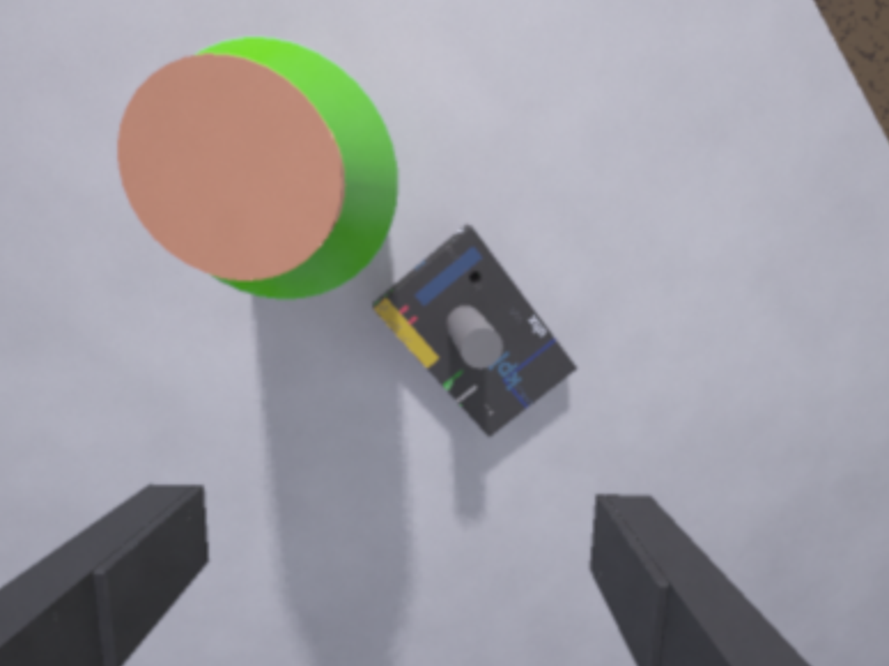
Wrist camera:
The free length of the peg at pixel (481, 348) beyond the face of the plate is 3.1 cm.
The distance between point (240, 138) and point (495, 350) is 10.5 cm.
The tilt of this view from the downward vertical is 18°.
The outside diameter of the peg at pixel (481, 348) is 1.4 cm.
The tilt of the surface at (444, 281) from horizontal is 0°.
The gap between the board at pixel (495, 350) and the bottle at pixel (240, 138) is 2.0 cm.
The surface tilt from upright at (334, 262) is 29°.
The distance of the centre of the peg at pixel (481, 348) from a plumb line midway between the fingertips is 4.4 cm.
